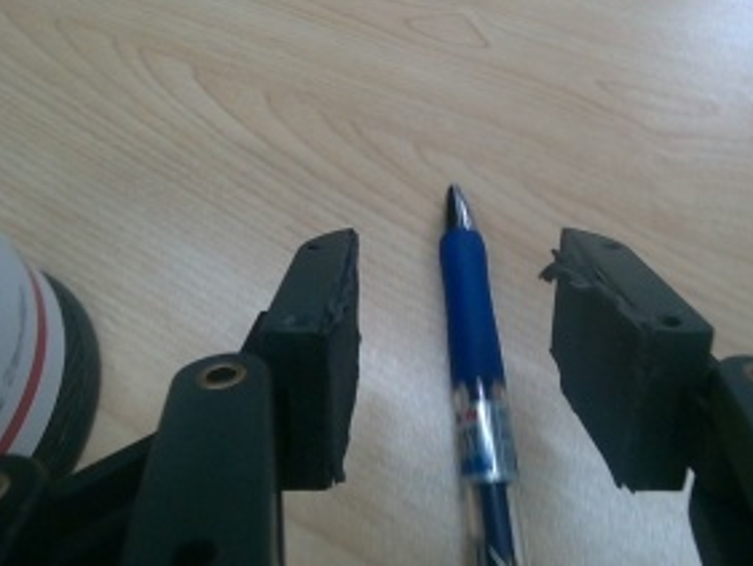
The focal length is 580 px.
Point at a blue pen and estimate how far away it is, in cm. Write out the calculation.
Pixel: (472, 325)
Edges: (452, 379), (503, 372)
Size in pixels = sqrt((503 - 452)^2 + (379 - 372)^2) = 51 px
Physical size ≈ 1.1 cm
Depth = focal length * physical size / size in pixels = 580 * 1.1 / 51 = 12.5 cm
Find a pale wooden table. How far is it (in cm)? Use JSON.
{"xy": [673, 97], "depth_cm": 18.0}
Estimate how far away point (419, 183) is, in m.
0.17
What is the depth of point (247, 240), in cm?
15.8
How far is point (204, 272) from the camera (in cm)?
15.3
